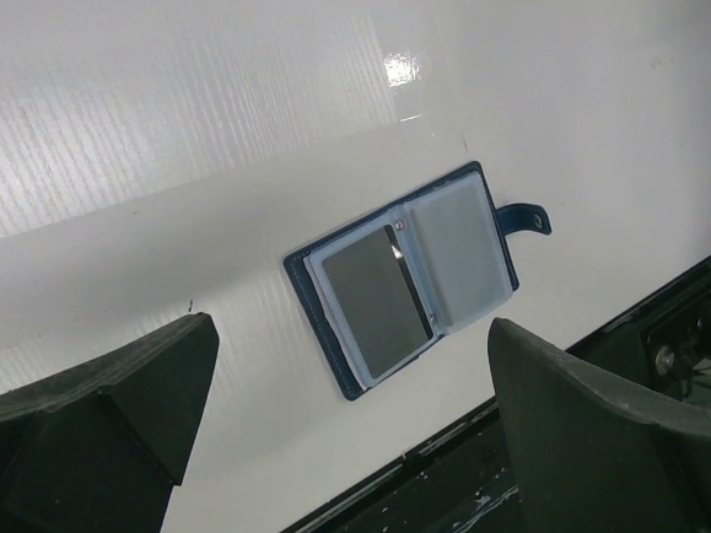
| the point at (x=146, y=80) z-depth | 24.1 cm. |
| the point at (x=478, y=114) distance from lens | 33.6 cm. |
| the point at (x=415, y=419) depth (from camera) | 33.4 cm. |
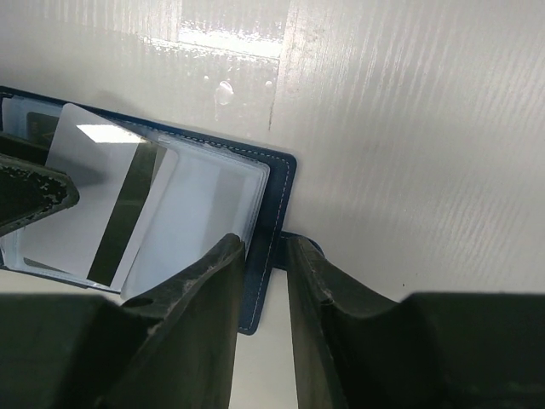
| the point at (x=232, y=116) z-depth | 16.5 cm. |
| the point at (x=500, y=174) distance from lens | 16.6 cm. |
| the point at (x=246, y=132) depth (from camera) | 16.7 cm. |
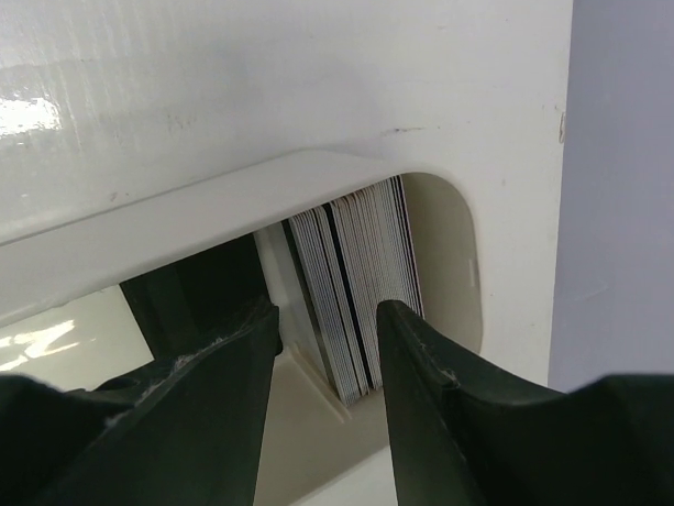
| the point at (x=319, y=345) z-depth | 16.9 cm. |
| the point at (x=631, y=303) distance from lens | 32.3 cm. |
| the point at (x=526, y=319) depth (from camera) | 30.3 cm. |
